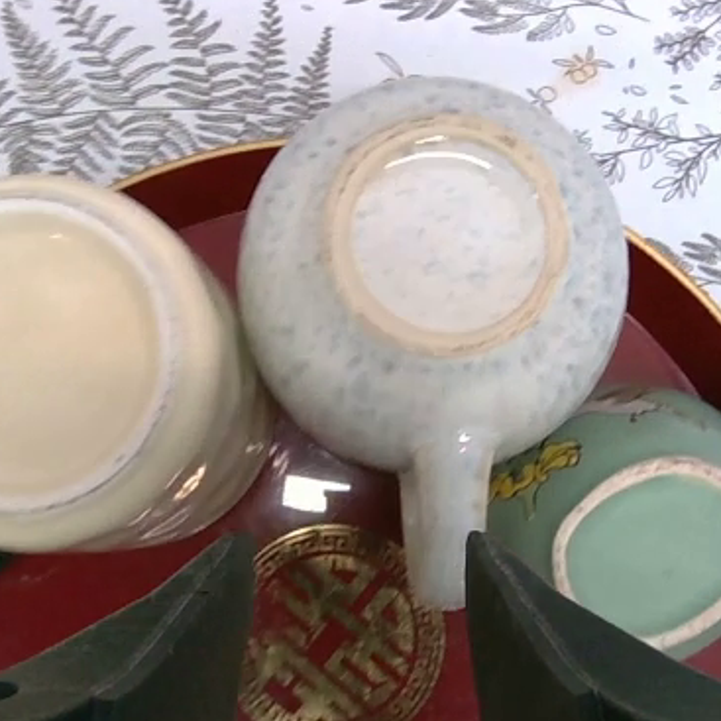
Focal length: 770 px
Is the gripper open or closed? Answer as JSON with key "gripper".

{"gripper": "open"}

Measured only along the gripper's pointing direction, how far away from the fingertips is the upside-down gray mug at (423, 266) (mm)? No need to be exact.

51 millimeters.

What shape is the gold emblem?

round

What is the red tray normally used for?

carrying or serving items

